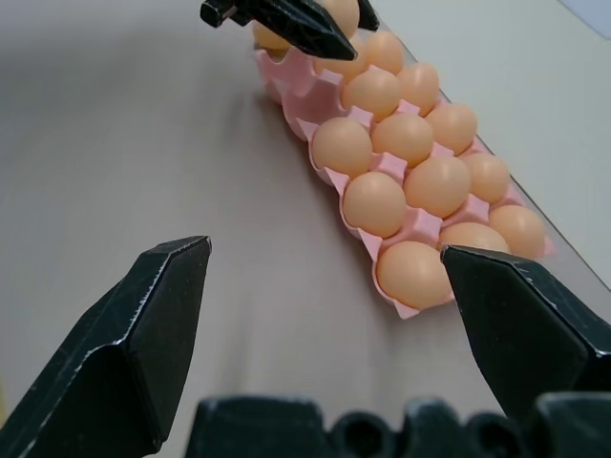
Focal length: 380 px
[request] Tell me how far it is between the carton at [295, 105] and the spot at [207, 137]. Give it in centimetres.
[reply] 6.9 centimetres
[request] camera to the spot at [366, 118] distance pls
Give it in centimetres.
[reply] 26.9 centimetres
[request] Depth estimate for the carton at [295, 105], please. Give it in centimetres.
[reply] 28.1 centimetres
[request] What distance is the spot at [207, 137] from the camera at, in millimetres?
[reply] 273 millimetres
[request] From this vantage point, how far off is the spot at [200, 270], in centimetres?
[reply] 9.6 centimetres
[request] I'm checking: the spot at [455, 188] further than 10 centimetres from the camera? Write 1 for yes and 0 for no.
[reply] 1
